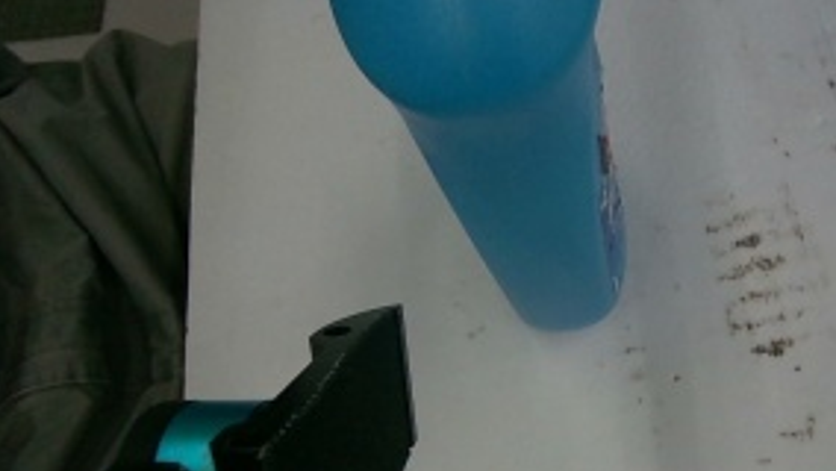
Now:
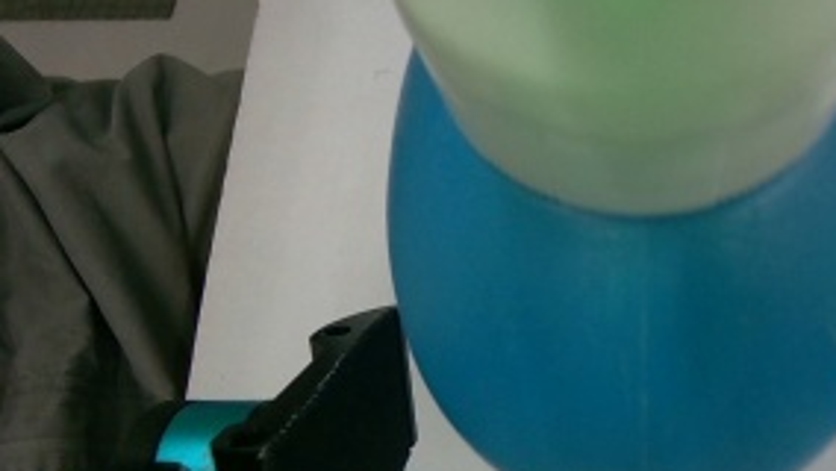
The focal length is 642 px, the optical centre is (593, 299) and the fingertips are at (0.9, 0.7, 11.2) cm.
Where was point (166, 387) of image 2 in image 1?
[166, 300]
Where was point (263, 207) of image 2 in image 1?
[231, 137]
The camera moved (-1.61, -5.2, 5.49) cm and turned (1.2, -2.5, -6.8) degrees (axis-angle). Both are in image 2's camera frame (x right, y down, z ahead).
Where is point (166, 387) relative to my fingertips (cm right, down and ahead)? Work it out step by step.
In image 1: (166, 300)
Lens distortion: small
Corrected for the turn = (166, 300) rotated by (-1.2, 2.5, 6.8) degrees = (207, 266)
Shift in y = 266 - 387 = -121 px
Pixels from centre = 266 - 299 = -33 px
Depth = (focal length * move down - pixels from centre * move ahead) / shift = (642 * (-5.2) - (-33) * 5.49) / (-121) = (-3338.4 - (-181.17)) / (-121) = -3157.23 / (-121) = 26.1 cm
Right of the camera: about -17.6 cm
Down from the camera: about 3.6 cm
From the fingertips = (right, down, depth) - fingertips = (-17.6, 3.6, 26.1) - (0.9, 0.7, 11.2) = (-18.5, 2.9, 14.9) cm
Between the fingers? no
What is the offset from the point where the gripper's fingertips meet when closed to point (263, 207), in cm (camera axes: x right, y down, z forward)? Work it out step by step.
In image 1: (231, 137)
Lens distortion: small
Corrected for the turn = (231, 137) rotated by (-1.2, 2.5, 6.8) degrees = (289, 116)
Shift in y = 116 - 207 = -91 px
Pixels from centre = 116 - 299 = -183 px
Depth = (focal length * move down - pixels from centre * move ahead) / shift = (642 * (-5.2) - (-183) * 5.49) / (-91) = (-3338.4 - (-1004.67)) / (-91) = -2333.73 / (-91) = 25.6 cm
Right of the camera = (x - centre x) * depth / focal length = (263 - 593) * 25.6 / 642 = -13.2 cm
Down from the camera = (y - centre y) * depth / focal length = (207 - 299) * 25.6 / 642 = -3.7 cm
From the fingertips = (right, down, depth) - fingertips = (-13.2, -3.7, 25.6) - (0.9, 0.7, 11.2) = (-14.1, -4.4, 14.4) cm
Between the fingers? no
